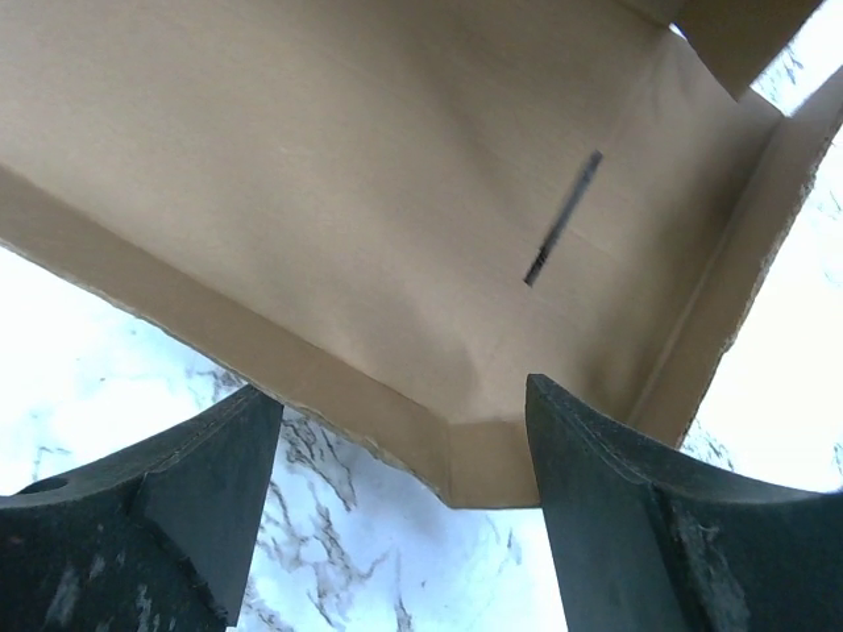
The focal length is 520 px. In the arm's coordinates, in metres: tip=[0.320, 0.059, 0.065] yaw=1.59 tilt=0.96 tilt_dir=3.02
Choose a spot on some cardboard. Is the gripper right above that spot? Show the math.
Cardboard: at (320, 187)
Where the gripper would land: (387, 381)
Offset right in the picture ≈ -0.025 m
Offset up in the picture ≈ 0.074 m
Picture right, in the arm's axes = (cos(yaw), sin(yaw)) = (cos(1.59), sin(1.59)) = (-0.019, 1.000)
Picture up, in the arm's axes = (-sin(yaw), cos(yaw)) = (-1.000, -0.019)
Move = offset right × picture right + offset up × picture up = -0.025 × (-0.019, 1.000) + 0.074 × (-1.000, -0.019) = (-0.074, -0.026) m
Target = tip + move = (0.320, 0.059) + (-0.074, -0.026) = (0.246, 0.033) m
Length of the move = √((-0.074)² + (-0.026)²) = 0.078 m
Lined up (within 0.02 m)? 0.078 ≥ 0.02, so no
